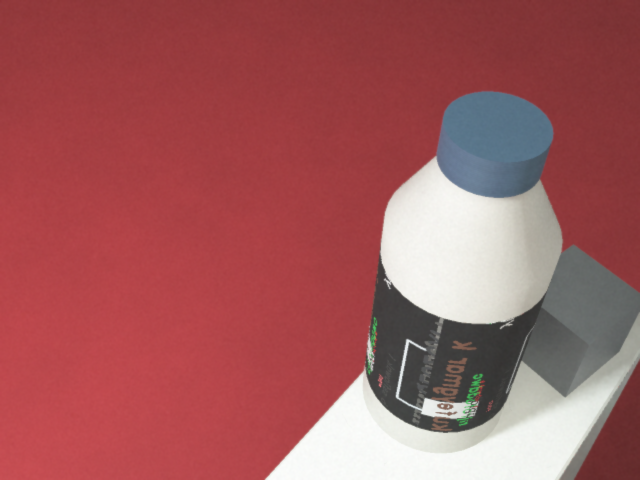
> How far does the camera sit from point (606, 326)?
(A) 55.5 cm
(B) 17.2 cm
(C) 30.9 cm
C
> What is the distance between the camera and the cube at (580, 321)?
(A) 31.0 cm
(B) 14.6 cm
A
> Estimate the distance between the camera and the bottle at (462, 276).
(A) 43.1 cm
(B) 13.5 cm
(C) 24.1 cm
C
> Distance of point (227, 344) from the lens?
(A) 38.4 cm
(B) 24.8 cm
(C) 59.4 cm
C
